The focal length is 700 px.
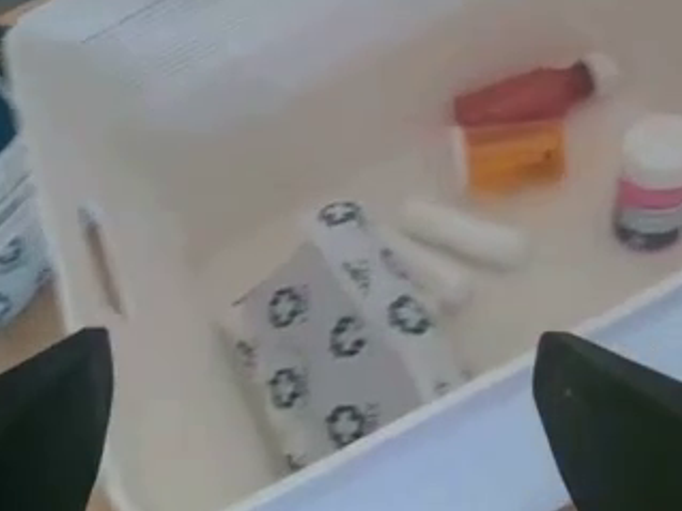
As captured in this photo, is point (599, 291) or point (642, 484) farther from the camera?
point (599, 291)

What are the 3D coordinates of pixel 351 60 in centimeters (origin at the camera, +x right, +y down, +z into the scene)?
(0.6, -13.2, 47.3)

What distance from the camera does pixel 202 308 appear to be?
0.447 meters

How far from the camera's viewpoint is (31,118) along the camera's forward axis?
0.306 meters

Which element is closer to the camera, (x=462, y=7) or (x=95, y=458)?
(x=95, y=458)

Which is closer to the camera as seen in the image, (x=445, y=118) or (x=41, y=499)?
(x=41, y=499)

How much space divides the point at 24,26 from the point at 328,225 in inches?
7.85

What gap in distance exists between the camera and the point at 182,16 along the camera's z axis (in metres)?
0.398

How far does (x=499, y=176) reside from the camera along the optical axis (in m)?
0.485

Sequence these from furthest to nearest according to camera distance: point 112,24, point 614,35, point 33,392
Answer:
point 614,35, point 112,24, point 33,392

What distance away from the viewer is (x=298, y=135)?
19.52 inches

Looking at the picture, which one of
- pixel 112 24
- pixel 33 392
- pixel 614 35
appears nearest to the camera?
pixel 33 392

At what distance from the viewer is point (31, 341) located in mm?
517

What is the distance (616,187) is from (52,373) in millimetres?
436

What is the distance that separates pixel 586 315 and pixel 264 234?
218mm

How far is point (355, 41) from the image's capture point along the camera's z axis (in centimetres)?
46.4

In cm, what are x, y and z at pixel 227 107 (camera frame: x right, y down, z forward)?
(-7.7, -9.9, 45.9)

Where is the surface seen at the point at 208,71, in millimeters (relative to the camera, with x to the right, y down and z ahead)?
(-85, -117, 434)

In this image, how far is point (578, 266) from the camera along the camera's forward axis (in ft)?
1.427

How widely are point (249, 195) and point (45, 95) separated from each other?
0.630 ft

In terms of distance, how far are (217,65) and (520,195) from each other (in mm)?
215

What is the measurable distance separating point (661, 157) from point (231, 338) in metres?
0.264

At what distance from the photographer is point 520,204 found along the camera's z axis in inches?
18.50
